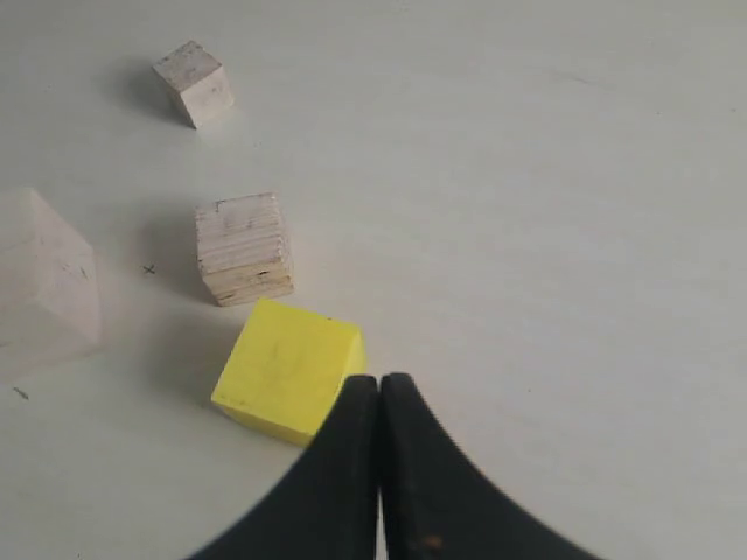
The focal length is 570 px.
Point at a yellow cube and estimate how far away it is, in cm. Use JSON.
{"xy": [290, 369], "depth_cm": 29.5}
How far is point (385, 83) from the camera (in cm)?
46.3
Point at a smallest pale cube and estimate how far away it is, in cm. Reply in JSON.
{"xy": [195, 81], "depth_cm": 41.8}
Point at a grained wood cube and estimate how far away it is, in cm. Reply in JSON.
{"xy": [243, 247], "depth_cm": 34.3}
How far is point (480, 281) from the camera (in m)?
0.377
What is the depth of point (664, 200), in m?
0.400
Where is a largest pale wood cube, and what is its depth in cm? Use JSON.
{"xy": [42, 287], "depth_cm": 31.0}
